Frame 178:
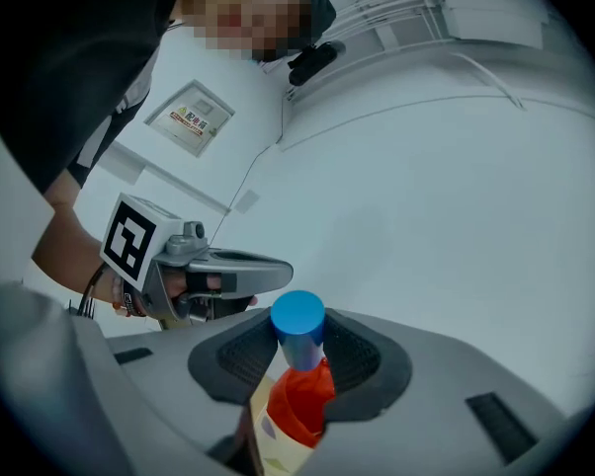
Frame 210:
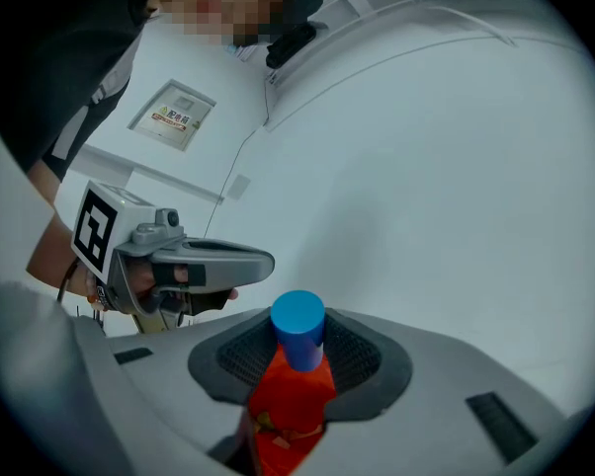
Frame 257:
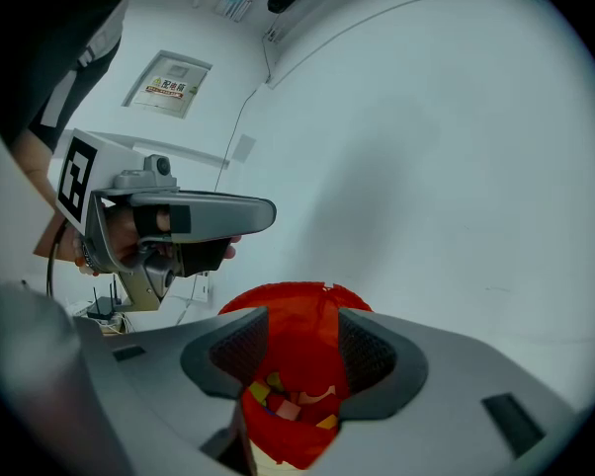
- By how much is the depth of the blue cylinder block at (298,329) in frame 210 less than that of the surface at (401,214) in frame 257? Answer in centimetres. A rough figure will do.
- 17 cm
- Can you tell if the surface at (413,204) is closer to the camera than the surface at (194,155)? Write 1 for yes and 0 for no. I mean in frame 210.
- 1
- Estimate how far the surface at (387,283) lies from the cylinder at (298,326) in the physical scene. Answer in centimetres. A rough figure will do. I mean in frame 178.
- 40 cm
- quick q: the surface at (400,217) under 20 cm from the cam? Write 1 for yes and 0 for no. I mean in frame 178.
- 0
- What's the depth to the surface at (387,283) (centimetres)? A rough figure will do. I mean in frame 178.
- 38 cm
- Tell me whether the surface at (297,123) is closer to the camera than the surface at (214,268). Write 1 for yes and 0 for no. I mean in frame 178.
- 0
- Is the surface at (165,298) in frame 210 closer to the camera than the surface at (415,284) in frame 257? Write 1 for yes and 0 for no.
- 1
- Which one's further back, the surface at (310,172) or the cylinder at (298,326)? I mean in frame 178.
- the surface at (310,172)
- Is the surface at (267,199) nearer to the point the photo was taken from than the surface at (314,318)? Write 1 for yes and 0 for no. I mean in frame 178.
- 0
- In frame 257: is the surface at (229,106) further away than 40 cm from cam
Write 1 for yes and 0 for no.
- 1
